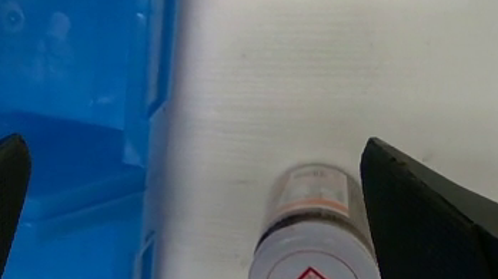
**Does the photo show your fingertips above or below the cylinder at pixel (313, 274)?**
above

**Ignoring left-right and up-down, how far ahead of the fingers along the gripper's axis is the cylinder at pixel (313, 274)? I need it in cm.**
roughly 1.4 cm

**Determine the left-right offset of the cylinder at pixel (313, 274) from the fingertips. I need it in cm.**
5.0 cm to the right

